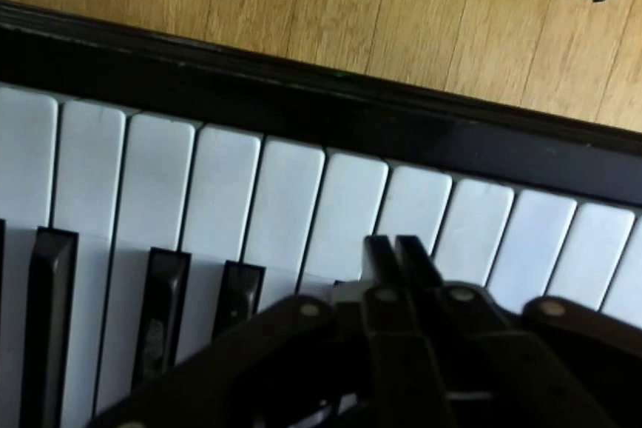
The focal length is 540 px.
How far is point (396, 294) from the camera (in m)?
0.129
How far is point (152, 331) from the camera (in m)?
0.203
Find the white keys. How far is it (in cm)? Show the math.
Location: (286, 196)
Edge pixels: (249, 219), (308, 232)
Size in pixels = sqrt((308 - 249)**2 + (232 - 219)**2) = 60 px
Actual size ~ 2.2 cm
Depth = focal length * actual size / size in pixels = 540 * 2.2 / 60 = 19.8 cm
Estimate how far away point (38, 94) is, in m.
0.188
